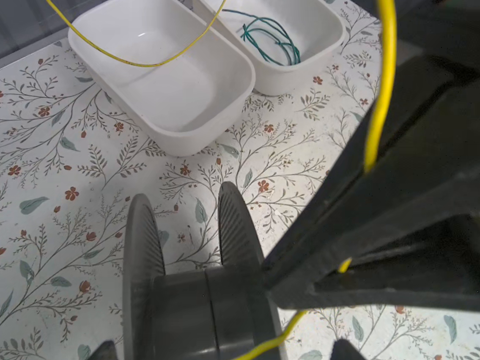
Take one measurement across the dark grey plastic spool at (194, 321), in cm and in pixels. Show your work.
Real size: about 7.0 cm
Edges: (124, 328), (277, 313)
Apparent size = sqrt((277 - 124)^2 + (328 - 313)^2) = 154 px
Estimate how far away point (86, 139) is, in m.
0.388
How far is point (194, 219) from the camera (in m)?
0.353
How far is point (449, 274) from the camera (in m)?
0.089
